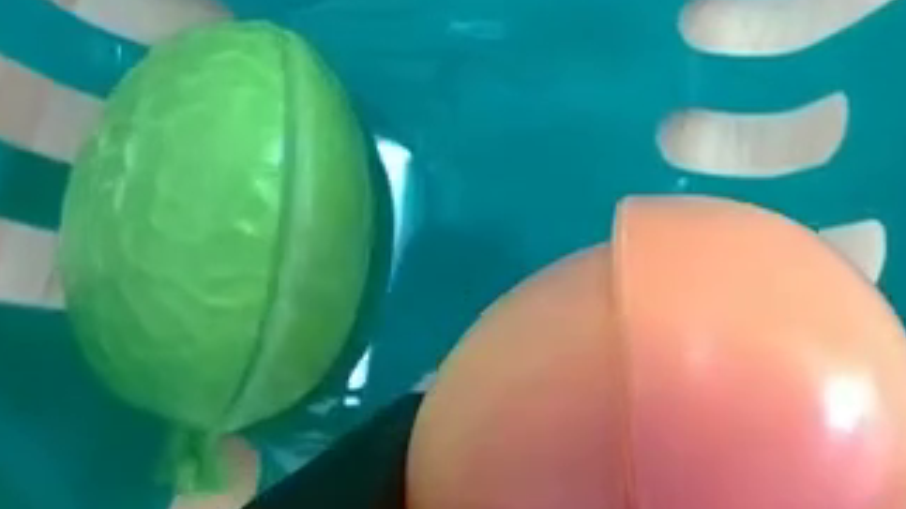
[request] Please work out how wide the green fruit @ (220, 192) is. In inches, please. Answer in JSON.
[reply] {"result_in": 2.2}
